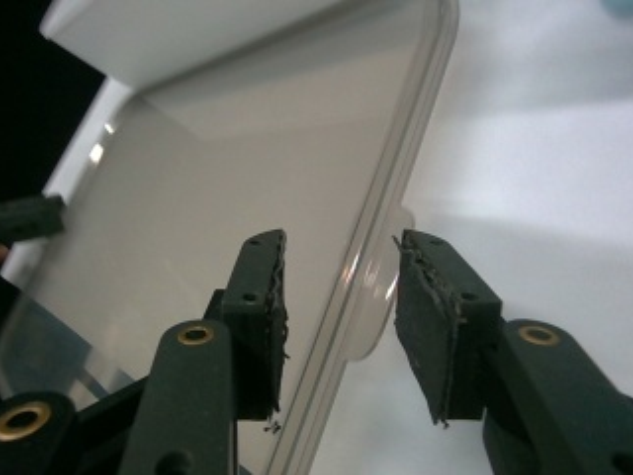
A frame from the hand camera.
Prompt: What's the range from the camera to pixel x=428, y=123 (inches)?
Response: 5.6 in

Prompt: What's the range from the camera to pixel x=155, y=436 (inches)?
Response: 2.0 in

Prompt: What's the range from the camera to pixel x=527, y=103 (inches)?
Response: 5.0 in

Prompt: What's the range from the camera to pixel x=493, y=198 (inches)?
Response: 4.8 in

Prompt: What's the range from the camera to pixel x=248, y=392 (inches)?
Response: 3.0 in

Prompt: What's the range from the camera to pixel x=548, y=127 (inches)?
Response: 4.7 in

